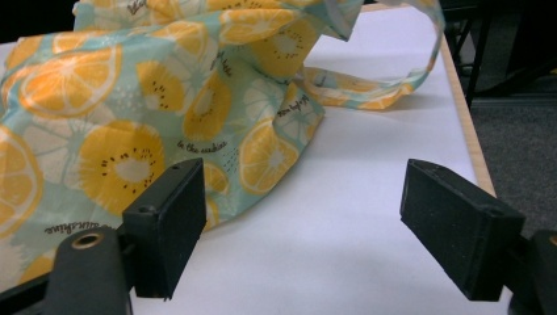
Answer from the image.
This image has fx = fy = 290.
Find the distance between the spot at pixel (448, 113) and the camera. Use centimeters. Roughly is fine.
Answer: 22 centimeters
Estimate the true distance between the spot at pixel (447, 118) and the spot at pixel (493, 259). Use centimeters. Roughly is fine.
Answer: 18 centimeters
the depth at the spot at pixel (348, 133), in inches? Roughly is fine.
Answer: 9 inches
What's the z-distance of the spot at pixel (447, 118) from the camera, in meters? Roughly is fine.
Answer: 0.22 meters
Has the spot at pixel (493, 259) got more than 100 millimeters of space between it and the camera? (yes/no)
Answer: No
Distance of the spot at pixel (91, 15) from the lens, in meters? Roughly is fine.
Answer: 0.22 meters
